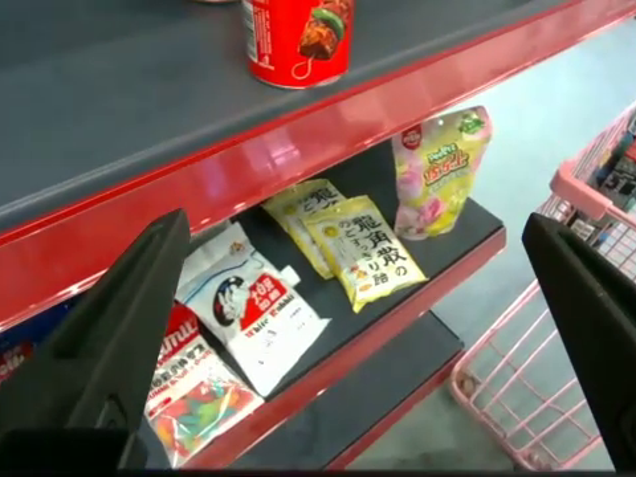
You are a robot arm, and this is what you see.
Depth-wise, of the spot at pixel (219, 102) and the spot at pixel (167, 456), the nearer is the spot at pixel (219, 102).
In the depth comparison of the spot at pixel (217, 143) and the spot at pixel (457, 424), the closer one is the spot at pixel (217, 143).
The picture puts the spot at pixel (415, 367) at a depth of 100.6cm.
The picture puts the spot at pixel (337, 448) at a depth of 90.5cm.
